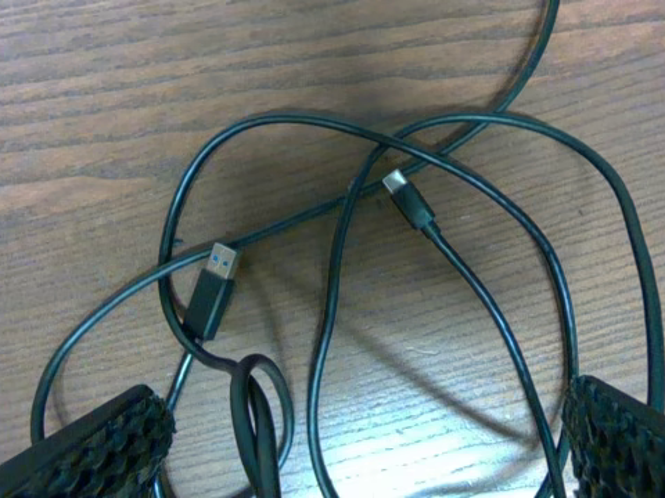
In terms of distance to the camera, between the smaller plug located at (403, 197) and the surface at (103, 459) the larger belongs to the smaller plug located at (403, 197).
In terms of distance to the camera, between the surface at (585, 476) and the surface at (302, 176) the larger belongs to the surface at (302, 176).
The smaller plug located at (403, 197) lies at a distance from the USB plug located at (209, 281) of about 8.5 centimeters.
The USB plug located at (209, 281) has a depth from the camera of 18.6 centimeters.
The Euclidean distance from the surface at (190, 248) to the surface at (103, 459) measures 13.2 centimeters.
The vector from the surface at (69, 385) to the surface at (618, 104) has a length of 27.2 centimeters.
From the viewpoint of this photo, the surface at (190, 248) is 20.0 centimeters away.
